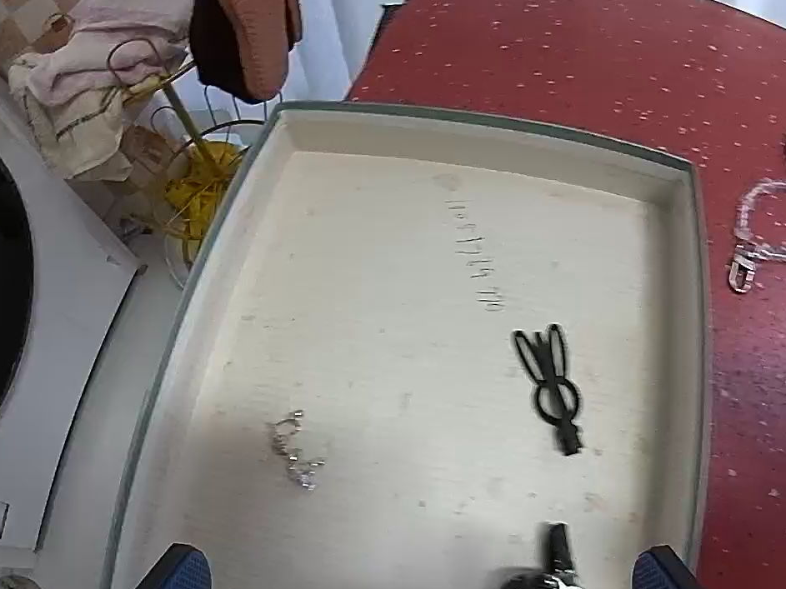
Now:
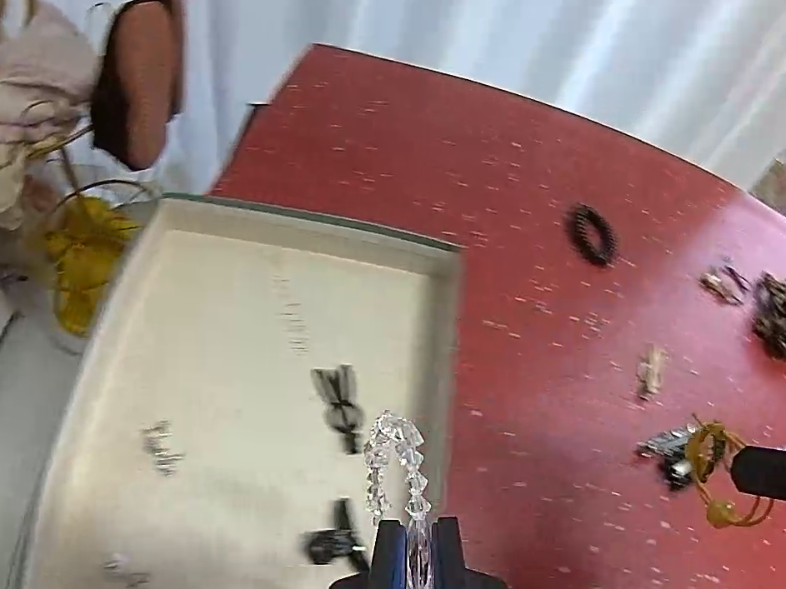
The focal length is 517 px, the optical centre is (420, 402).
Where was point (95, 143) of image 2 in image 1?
[202, 78]
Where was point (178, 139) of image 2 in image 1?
[302, 68]
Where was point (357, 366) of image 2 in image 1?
[568, 326]
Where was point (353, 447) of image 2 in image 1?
[570, 445]
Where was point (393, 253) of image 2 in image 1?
[601, 170]
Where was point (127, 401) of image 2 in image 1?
[245, 384]
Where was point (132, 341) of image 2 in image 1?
[251, 300]
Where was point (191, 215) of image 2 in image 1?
[322, 129]
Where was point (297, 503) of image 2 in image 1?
[490, 527]
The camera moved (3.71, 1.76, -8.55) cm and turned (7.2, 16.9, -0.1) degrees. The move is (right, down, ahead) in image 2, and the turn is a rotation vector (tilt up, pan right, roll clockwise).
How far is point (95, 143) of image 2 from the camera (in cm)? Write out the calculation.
Same point in image 1: (202, 78)
Lens distortion: too large to triangulate
Estimated depth ≈ 50.8 cm
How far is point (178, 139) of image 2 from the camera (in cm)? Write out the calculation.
Same point in image 1: (302, 68)
Lens distortion: too large to triangulate
Estimated depth ≈ 71.8 cm
